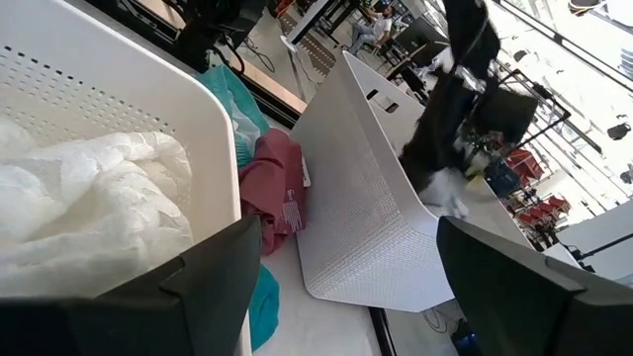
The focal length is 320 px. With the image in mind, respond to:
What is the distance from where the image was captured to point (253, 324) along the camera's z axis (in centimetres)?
33.3

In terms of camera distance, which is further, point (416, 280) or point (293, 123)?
point (293, 123)

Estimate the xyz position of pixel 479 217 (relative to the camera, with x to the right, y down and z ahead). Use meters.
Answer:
(0.283, 0.070, 0.559)

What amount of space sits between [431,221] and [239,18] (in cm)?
43.5

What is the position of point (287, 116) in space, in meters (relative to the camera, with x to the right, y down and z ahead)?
(-0.067, -0.130, 0.670)

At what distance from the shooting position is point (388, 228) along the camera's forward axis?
349 millimetres

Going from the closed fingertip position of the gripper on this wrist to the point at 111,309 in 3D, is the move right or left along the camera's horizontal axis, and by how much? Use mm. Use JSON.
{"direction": "left", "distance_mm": 37}

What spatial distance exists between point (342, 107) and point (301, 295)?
11.12 inches

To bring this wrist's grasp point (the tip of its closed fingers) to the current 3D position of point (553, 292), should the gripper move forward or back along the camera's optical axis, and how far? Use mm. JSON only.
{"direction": "back", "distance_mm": 50}

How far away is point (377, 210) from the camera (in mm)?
369

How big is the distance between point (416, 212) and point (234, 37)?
0.458 m

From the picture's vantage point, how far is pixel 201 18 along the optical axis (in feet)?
1.676

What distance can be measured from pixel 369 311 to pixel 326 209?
20.5 centimetres

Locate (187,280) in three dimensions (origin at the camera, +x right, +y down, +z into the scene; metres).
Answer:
(-0.026, 0.020, 0.062)

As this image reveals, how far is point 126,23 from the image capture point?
462 millimetres

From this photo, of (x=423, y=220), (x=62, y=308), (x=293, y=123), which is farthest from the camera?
(x=293, y=123)

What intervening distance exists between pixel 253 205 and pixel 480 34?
13.88 inches

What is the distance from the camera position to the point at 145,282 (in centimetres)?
6.1

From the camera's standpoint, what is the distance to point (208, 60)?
21.68 inches

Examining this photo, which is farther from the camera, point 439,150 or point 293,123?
point 293,123

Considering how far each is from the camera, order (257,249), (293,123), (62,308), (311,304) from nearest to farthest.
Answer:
(62,308) < (257,249) < (311,304) < (293,123)

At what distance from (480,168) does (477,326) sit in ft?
1.386

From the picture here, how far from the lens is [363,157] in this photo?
1.371 ft

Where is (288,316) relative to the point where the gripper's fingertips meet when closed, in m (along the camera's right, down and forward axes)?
(-0.049, 0.155, 0.286)

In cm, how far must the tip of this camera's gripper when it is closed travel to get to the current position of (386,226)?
25.3

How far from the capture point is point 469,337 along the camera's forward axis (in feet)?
8.713
